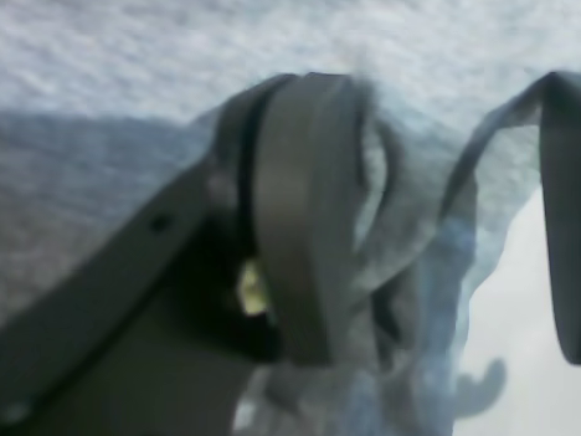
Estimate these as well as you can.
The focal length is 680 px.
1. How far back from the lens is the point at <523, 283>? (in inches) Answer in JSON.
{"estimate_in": 7.4}
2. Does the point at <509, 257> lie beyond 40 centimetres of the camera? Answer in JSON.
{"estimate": false}
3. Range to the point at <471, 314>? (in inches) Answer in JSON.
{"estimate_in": 7.4}
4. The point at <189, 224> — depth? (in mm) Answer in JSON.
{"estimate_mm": 89}
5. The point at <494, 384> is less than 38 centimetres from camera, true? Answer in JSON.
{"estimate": true}
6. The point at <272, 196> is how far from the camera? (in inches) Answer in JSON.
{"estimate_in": 3.4}
